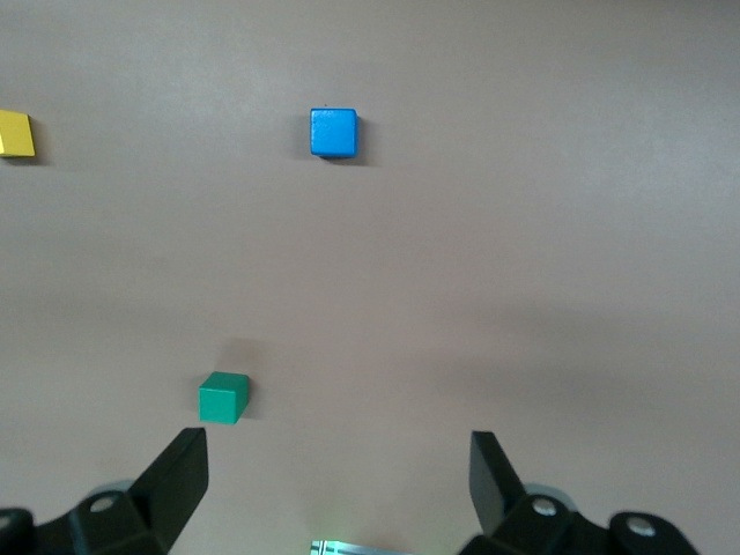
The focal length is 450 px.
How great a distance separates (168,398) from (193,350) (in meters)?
0.085

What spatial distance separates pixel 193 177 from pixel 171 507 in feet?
1.660

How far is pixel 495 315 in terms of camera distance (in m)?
0.587

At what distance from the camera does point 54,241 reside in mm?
585

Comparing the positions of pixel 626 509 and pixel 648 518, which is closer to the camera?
pixel 648 518

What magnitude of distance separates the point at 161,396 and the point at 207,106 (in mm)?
398

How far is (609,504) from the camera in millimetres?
644

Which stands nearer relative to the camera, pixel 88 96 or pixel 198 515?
pixel 88 96

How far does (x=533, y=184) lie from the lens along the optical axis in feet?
1.798

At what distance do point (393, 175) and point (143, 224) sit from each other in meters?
0.328

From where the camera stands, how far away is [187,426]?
2.098 ft

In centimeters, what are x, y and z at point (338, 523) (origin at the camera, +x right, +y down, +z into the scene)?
(-5.2, 36.7, 66.8)

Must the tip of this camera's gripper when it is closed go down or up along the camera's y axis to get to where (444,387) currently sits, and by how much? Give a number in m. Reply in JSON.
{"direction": "down", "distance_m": 0.089}

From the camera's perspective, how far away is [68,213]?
576 millimetres

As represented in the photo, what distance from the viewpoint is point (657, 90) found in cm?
51.9

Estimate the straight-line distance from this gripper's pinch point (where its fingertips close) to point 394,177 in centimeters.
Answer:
43.2

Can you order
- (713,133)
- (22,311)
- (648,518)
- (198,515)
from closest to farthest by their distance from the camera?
(648,518) → (713,133) → (22,311) → (198,515)

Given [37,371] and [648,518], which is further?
[37,371]

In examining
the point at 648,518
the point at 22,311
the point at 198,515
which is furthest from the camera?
the point at 198,515

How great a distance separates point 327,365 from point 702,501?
1.875 feet

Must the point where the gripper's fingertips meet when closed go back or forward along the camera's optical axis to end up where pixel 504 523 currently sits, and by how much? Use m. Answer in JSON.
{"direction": "back", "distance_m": 0.061}

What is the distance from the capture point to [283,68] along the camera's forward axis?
0.528m

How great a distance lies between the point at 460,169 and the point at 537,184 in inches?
3.77

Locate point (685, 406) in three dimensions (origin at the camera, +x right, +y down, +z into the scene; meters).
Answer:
(0.427, 0.174, 0.606)

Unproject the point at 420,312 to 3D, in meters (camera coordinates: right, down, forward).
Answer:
(0.062, 0.044, 0.590)

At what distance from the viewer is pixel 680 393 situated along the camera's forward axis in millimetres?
603

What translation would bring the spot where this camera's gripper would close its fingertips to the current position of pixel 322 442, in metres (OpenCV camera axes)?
(-0.062, 0.173, 0.475)
